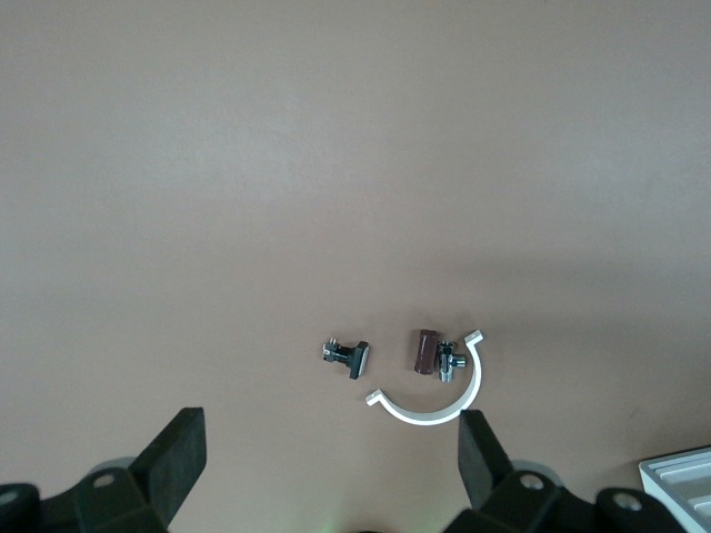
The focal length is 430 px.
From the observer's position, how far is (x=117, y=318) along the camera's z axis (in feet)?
2.192

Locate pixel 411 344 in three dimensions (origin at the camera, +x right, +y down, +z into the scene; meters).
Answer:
(0.079, 0.111, 0.649)

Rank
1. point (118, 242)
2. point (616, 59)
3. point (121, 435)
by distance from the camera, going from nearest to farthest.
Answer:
point (616, 59), point (118, 242), point (121, 435)

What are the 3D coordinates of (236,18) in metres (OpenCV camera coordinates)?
(-0.169, -0.348, 0.587)

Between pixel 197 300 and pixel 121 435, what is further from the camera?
pixel 121 435

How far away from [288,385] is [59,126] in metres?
0.513

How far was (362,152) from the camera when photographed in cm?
60.7

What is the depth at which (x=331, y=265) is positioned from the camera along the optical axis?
0.636m

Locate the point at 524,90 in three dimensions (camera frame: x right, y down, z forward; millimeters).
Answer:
(226, -246, 582)

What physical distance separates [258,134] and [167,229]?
0.197 metres

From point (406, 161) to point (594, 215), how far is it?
277mm

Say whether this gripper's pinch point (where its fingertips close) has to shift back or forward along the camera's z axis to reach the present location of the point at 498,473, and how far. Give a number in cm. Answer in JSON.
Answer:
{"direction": "back", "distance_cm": 4.9}

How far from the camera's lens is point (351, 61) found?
58.8 cm

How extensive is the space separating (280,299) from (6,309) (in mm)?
442

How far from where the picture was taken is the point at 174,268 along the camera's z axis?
65.0 cm

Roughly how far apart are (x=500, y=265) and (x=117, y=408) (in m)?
0.643

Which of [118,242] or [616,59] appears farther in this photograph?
[118,242]

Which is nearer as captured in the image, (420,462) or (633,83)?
(633,83)

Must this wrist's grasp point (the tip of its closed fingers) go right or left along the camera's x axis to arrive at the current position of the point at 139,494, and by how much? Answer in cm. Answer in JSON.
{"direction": "left", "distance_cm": 4.2}

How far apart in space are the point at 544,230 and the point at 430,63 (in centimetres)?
28.1

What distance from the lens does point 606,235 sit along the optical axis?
23.91 inches

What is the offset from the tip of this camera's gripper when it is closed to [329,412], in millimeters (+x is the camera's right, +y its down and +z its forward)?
(-36, 159, 509)

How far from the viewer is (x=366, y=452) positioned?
681 millimetres

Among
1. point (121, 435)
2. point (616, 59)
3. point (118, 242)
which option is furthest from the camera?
point (121, 435)

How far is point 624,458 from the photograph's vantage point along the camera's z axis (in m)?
0.660

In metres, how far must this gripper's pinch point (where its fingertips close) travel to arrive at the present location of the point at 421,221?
0.484

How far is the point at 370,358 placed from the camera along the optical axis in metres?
0.656
